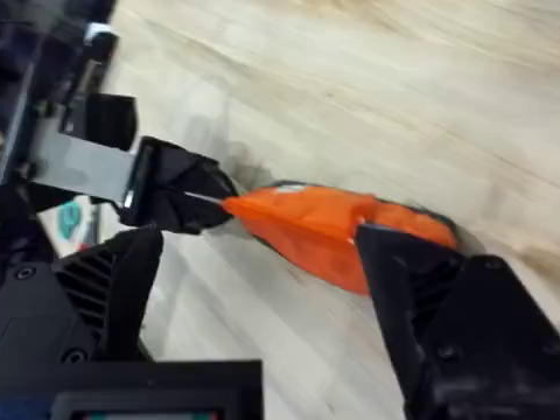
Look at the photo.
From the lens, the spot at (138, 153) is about 45.5 centimeters away.
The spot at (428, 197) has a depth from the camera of 38.6 centimeters.
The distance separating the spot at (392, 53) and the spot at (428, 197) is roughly 15.4 centimeters.
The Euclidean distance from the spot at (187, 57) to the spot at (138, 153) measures 27.8 centimeters.
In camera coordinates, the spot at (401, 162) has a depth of 40.8 centimeters.
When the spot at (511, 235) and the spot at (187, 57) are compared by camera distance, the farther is the spot at (187, 57).
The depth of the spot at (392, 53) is 43.1 centimeters.
